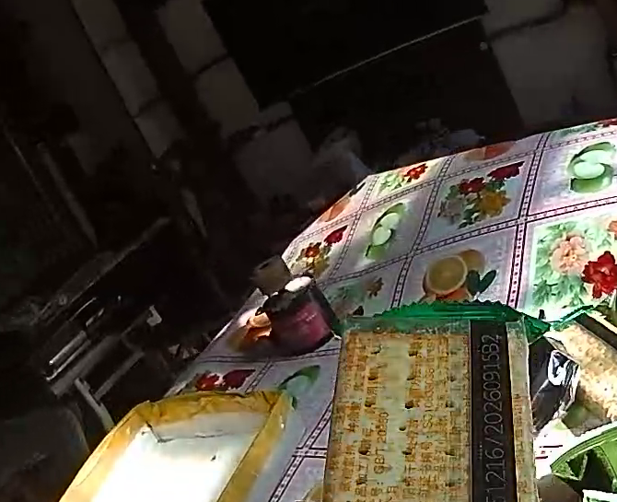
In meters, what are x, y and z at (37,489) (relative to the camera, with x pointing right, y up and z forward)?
(-1.032, -0.789, 1.771)

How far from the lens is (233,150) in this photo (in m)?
3.197

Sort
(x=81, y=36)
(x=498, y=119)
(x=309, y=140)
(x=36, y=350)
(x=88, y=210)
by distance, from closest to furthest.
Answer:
(x=36, y=350) → (x=498, y=119) → (x=309, y=140) → (x=81, y=36) → (x=88, y=210)

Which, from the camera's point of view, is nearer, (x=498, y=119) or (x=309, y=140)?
(x=498, y=119)

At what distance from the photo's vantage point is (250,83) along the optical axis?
291.2 centimetres

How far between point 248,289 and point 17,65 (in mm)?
2786

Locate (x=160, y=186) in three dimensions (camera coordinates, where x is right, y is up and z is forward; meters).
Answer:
(-0.926, 0.423, 3.458)

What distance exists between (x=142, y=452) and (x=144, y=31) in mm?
3074

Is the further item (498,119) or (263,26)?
(263,26)

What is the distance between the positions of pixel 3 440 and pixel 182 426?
165.5cm

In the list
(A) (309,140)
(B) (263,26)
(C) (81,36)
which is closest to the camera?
(B) (263,26)

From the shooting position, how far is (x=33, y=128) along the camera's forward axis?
11.283 ft

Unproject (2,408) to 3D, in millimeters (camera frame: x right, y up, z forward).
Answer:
(-1118, -484, 1760)

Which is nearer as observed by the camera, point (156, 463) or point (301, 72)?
point (156, 463)

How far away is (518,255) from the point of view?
1.493 ft

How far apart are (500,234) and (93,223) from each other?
12.024 ft

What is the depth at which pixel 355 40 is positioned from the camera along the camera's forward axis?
253.3 centimetres

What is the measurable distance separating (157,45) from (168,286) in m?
1.690

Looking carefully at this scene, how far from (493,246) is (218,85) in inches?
109.43

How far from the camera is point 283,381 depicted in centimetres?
51.7

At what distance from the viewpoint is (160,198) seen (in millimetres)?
3496

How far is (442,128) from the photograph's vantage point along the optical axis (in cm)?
259.2

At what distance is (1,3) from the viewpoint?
10.406 feet
